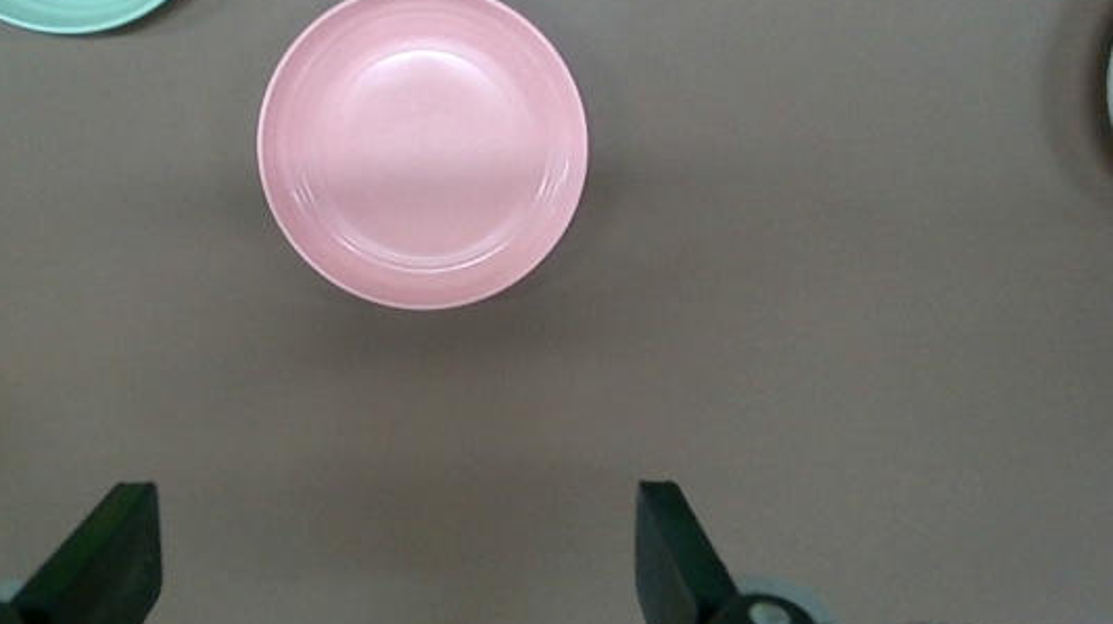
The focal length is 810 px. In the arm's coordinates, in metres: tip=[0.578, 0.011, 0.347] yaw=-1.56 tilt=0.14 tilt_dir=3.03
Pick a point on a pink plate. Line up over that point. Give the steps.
Pink plate: at (427, 147)
Where the gripper would land: (444, 164)
Offset right in the image ≈ -0.011 m
Offset up in the image ≈ 0.010 m
Image right, in the arm's axes = (cos(yaw), sin(yaw)) = (cos(-1.56), sin(-1.56)) = (0.011, -1.000)
Image up, in the arm's axes = (-sin(yaw), cos(yaw)) = (1.000, 0.011)
Move = offset right × image right + offset up × image up = -0.011 × (0.011, -1.000) + 0.010 × (1.000, 0.011) = (0.010, 0.011) m
Goal = tip + move = (0.578, 0.011) + (0.010, 0.011) = (0.588, 0.022) m
Length of the move = √(0.010² + 0.011²) = 0.015 m
Lined up already (within 0.02 m)? 0.015 < 0.02, so yes
